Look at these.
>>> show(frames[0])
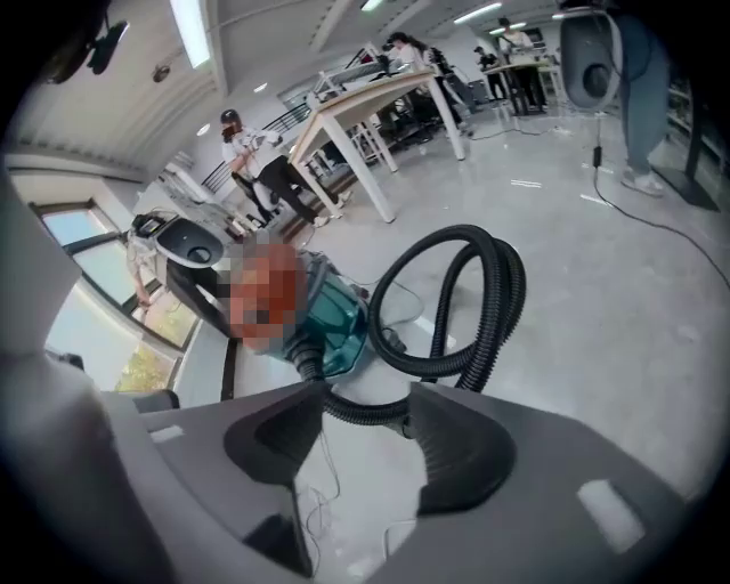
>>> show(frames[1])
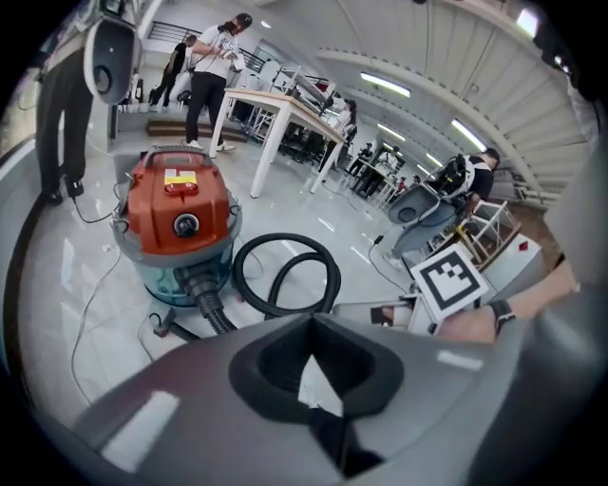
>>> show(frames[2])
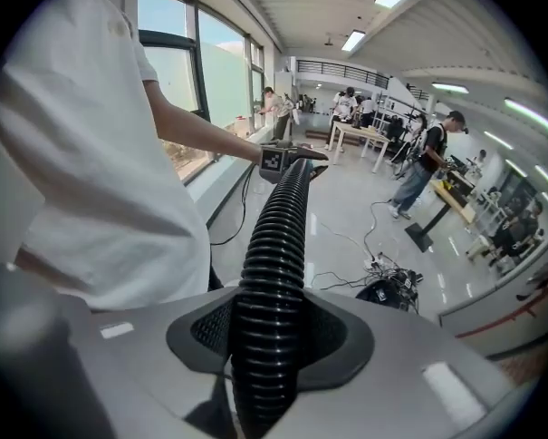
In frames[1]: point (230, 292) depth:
48.7 centimeters.
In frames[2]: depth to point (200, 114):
124.1 centimeters.
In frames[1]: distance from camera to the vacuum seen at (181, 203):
17.4 centimeters.
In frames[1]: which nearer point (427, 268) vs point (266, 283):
Point (427, 268).
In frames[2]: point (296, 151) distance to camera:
32.2 centimeters.
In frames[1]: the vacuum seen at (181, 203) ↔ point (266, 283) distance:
47.6 centimeters.
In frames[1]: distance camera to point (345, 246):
114.6 centimeters.
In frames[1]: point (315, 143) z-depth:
329.6 centimeters.
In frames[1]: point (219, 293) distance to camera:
46.6 centimeters.
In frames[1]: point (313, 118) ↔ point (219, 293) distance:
117.8 centimeters.
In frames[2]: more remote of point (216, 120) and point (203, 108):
Point (216, 120).
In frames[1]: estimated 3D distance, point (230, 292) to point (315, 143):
398.7 centimeters.
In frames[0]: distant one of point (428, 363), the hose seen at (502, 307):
Point (428, 363).
